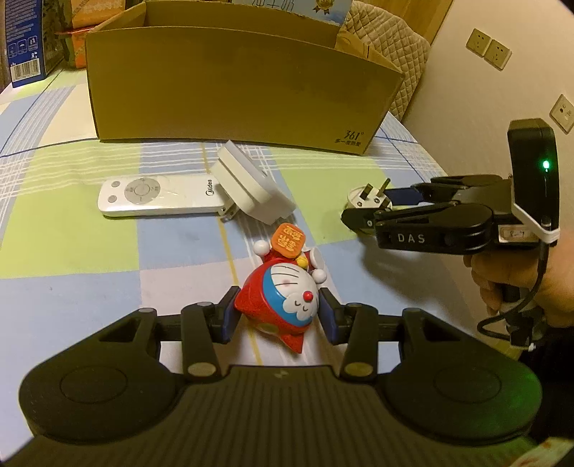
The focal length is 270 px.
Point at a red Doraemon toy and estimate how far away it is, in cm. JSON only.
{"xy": [278, 295], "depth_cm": 12.8}
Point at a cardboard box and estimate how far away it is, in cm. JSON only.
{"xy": [174, 68], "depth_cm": 19.9}
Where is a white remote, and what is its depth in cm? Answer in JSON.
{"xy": [138, 195], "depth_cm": 19.7}
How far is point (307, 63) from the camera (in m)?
0.22
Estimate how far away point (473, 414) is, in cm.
3.5
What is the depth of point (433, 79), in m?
0.76
